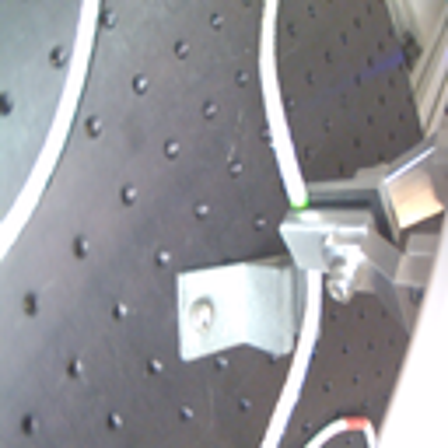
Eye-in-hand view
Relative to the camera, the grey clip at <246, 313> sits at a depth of 7 inches.
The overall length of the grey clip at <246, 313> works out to 2 inches.
